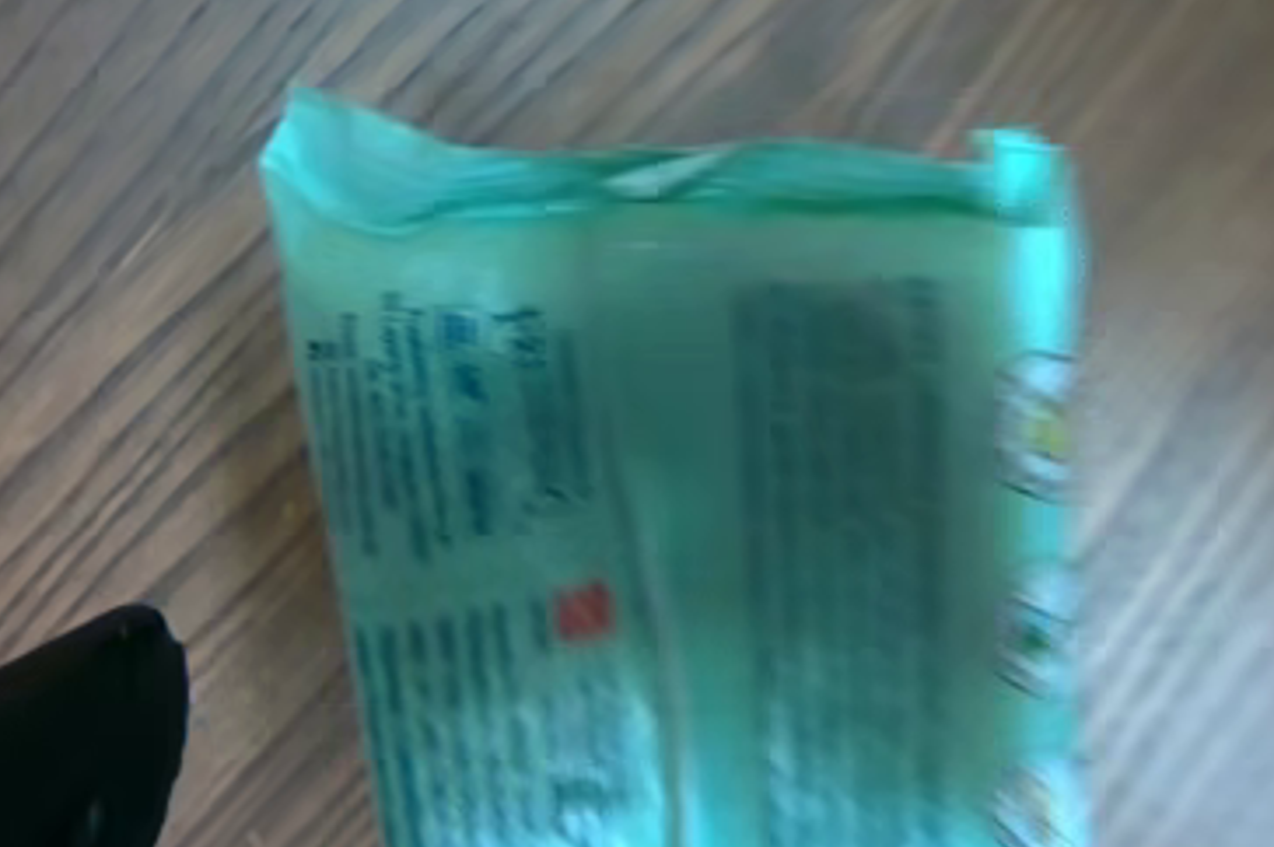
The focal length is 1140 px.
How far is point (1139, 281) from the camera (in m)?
0.222
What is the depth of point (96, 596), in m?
0.197
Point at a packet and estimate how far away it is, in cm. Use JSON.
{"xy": [687, 369], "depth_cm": 9.7}
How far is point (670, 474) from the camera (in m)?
0.099
